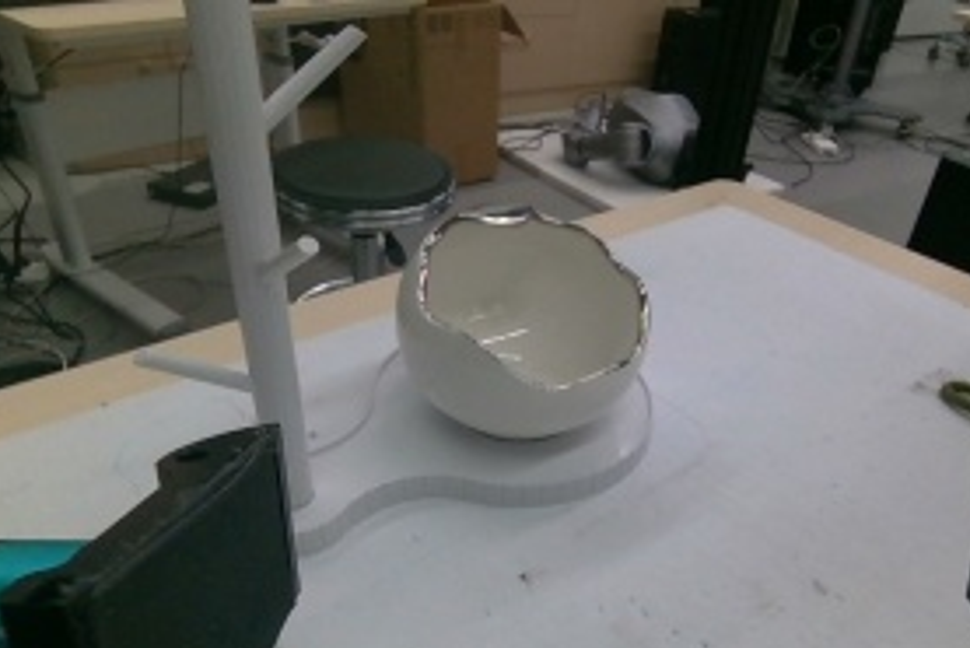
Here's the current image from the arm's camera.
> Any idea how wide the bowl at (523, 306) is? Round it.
The bowl at (523, 306): about 13 centimetres.
